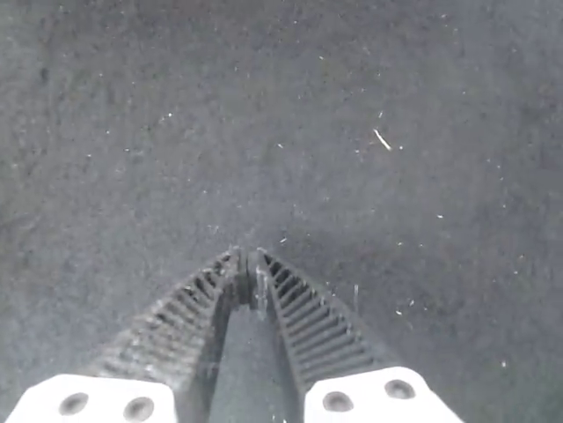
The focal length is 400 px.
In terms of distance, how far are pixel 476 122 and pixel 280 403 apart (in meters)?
0.114

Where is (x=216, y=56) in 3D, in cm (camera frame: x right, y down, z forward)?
(-2.2, -5.4, 14.5)

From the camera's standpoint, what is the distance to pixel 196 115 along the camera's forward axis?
14.4 cm

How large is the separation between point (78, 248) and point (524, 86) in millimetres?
165

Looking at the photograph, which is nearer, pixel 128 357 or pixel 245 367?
pixel 128 357

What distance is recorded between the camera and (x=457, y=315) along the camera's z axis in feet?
0.437

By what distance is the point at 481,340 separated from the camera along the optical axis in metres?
0.132

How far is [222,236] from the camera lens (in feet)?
0.456

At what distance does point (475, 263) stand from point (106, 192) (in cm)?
12.9

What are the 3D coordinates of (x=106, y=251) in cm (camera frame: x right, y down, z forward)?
(-5.9, 1.6, 13.9)

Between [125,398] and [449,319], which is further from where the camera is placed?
[449,319]

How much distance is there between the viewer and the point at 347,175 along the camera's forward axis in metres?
0.139

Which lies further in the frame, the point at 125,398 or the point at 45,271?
the point at 45,271

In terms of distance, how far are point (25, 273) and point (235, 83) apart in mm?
99

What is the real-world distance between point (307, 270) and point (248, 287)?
2.4cm

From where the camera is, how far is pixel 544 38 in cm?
14.1

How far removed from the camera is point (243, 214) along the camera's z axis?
13.9 centimetres

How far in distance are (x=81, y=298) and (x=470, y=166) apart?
0.141 metres

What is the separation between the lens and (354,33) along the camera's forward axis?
0.473ft

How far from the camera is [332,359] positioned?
8.5 cm

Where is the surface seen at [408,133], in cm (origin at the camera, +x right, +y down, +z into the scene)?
(4.6, -2.5, 14.0)
